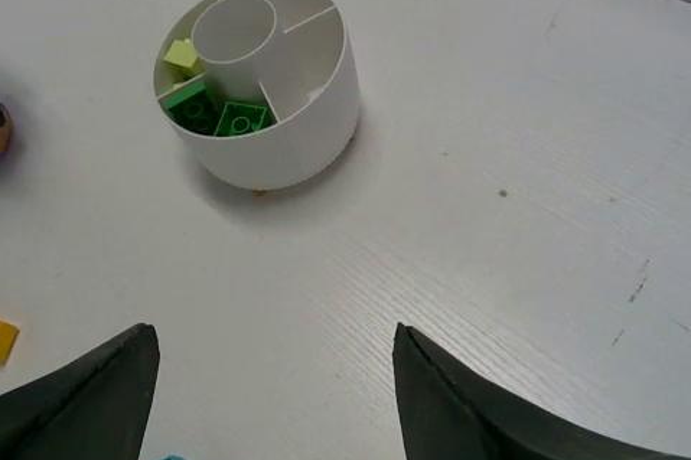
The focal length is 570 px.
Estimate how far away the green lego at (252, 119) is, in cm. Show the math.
Actual size ~ 3.9 cm
Opposite edges: (219, 119), (273, 119)
Apparent size = 273 - 219 = 54 px
Distance = focal length * actual size / apparent size = 570 * 3.9 / 54 = 41.2 cm
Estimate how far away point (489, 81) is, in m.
0.46
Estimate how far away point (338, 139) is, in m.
0.42
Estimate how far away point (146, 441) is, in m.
0.42
